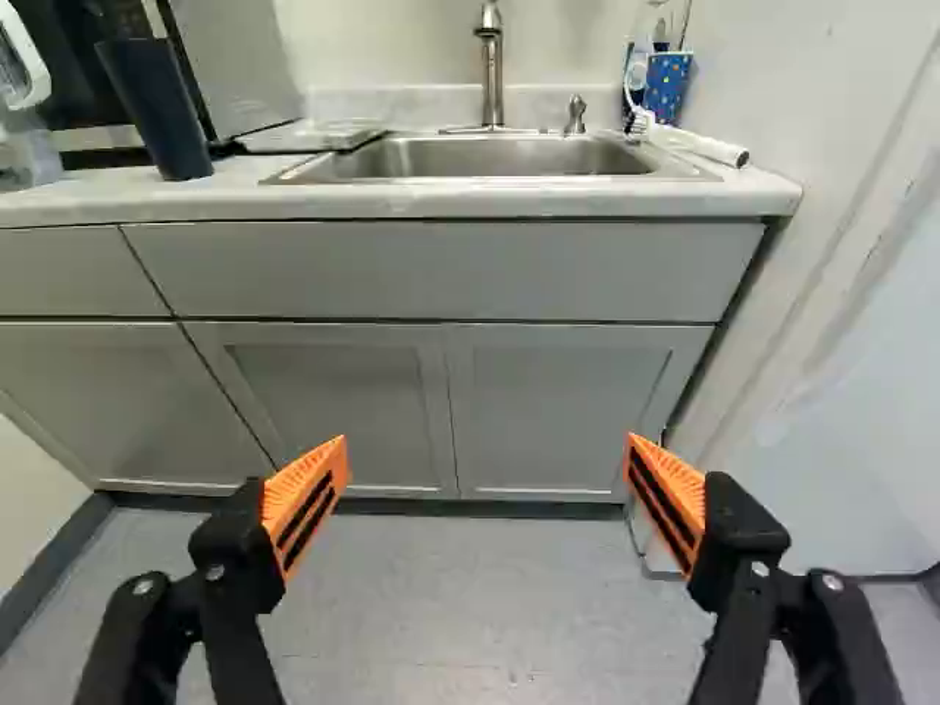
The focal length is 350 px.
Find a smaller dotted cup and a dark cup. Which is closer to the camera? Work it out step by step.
Smaller dotted cup: at (670, 66), depth ≈ 68.4 cm
Dark cup: at (141, 66), depth ≈ 41.3 cm
Depths: 41.3 < 68.4
Closer to the camera: dark cup
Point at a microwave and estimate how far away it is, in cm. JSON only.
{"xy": [226, 44], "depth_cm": 59.6}
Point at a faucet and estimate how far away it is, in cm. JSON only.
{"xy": [488, 30], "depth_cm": 70.3}
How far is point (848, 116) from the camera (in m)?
0.366
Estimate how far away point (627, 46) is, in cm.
77.9
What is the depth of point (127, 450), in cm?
86.4
